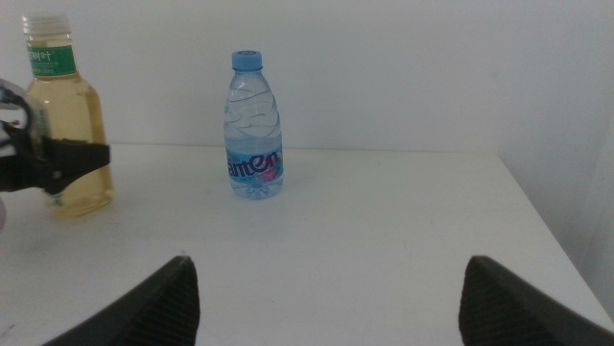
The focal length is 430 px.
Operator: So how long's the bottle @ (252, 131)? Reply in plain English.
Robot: It comes to about 167 mm.
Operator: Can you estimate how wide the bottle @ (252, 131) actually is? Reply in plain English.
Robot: Approximately 62 mm.
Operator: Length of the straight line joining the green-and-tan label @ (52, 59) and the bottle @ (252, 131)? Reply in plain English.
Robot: I get 206 mm.
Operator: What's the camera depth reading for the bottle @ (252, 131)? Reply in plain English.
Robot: I'd say 480 mm.
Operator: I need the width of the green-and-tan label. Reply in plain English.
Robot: Approximately 26 mm.
